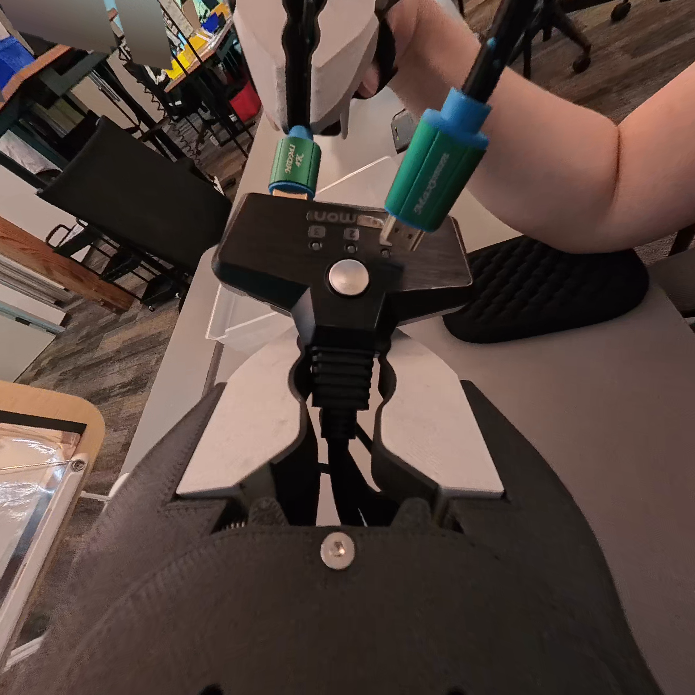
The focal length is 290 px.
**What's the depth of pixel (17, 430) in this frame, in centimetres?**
30.3

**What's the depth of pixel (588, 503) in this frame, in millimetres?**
225

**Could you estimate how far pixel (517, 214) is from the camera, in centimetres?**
27.3

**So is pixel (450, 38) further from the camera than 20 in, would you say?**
no

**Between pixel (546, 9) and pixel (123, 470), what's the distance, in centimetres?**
257.5

